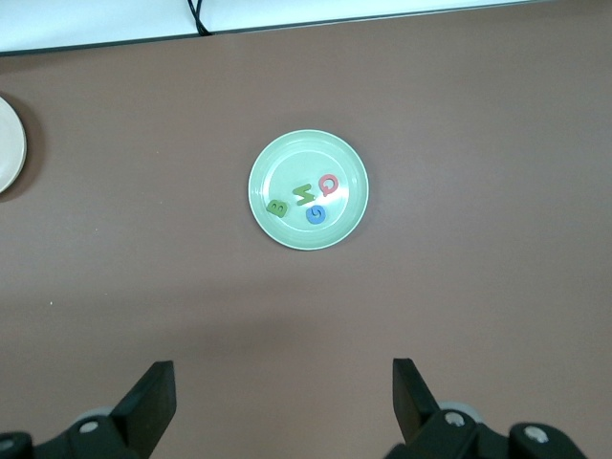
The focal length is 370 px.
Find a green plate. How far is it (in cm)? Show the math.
Location: (309, 177)
Endpoints: (308, 130), (308, 250)
Span in the image = 250 - 130 = 120 px
Physical span ≈ 19.8 cm
Distance = focal length × physical span / span in the image = 370 × 19.8 / 120 = 61.0 cm
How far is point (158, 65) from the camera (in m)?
0.640
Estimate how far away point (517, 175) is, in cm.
62.5
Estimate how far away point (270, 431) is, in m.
0.632
